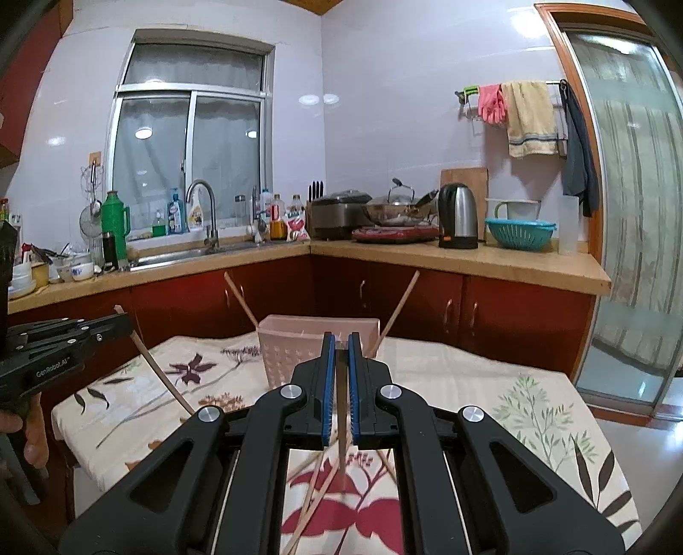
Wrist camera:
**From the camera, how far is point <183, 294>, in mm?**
825 millimeters

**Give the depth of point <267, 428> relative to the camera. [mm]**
63 millimeters

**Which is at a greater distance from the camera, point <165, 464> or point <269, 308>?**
Point <269, 308>

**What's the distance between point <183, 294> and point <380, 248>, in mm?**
727 millimeters

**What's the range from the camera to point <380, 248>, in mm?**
911 millimeters

